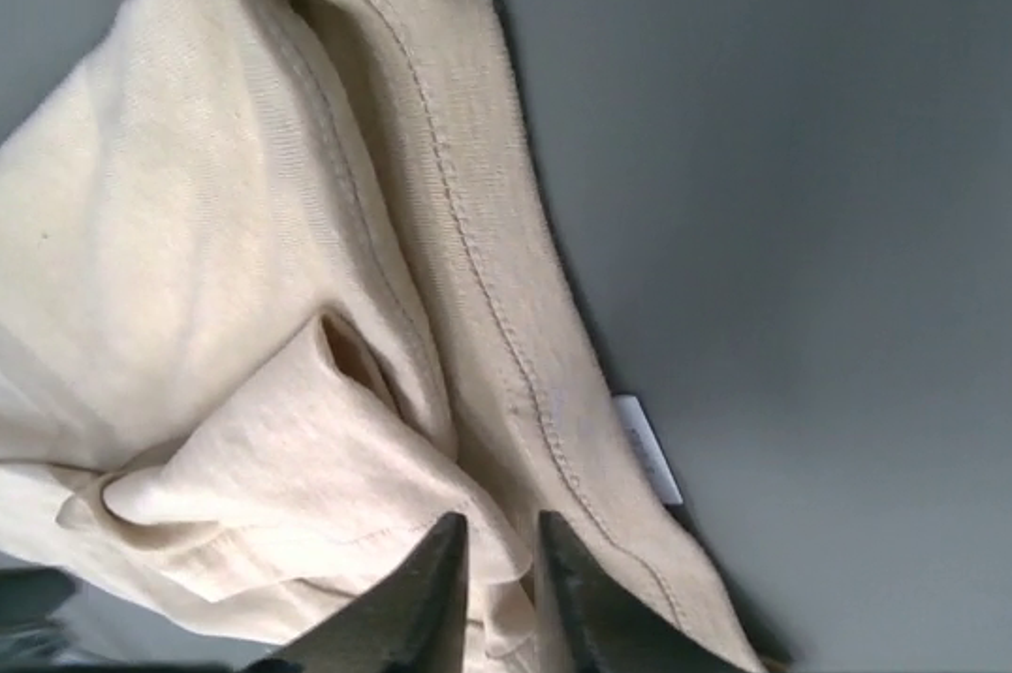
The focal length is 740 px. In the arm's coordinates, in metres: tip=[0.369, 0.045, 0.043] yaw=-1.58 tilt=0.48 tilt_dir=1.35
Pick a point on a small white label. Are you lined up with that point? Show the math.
Small white label: at (646, 450)
Going straight down, the gripper lands at: (548, 453)
Offset right in the image ~ 0.020 m
Offset up in the image ~ 0.006 m
Image right, in the arm's axes = (cos(yaw), sin(yaw)) = (cos(-1.58), sin(-1.58)) = (-0.009, -1.000)
Image up, in the arm's axes = (-sin(yaw), cos(yaw)) = (1.000, -0.009)
Move = offset right * image right + offset up * image up = 0.020 * (-0.009, -1.000) + 0.006 * (1.000, -0.009) = (0.006, -0.020) m
Target = tip + move = (0.369, 0.045) + (0.006, -0.020) = (0.375, 0.025) m
Length of the move = sqrt(0.006**2 + (-0.020)**2) = 0.021 m
Lined up (within 0.02 m)? 0.021 >= 0.02, so no
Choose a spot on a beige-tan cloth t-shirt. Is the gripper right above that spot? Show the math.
Beige-tan cloth t-shirt: at (237, 346)
Going straight down, the gripper lands at: (548, 453)
Offset right in the image ~ -0.089 m
Offset up in the image ~ -0.002 m
Image right, in the arm's axes = (cos(yaw), sin(yaw)) = (cos(-1.58), sin(-1.58)) = (-0.009, -1.000)
Image up, in the arm's axes = (-sin(yaw), cos(yaw)) = (1.000, -0.009)
Move = offset right * image right + offset up * image up = -0.089 * (-0.009, -1.000) + (-0.002) * (1.000, -0.009) = (-0.001, 0.089) m
Target = tip + move = (0.369, 0.045) + (-0.001, 0.089) = (0.368, 0.134) m
Length of the move = sqrt((-0.001)**2 + 0.089**2) = 0.089 m
Lined up (within 0.02 m)? 0.089 >= 0.02, so no
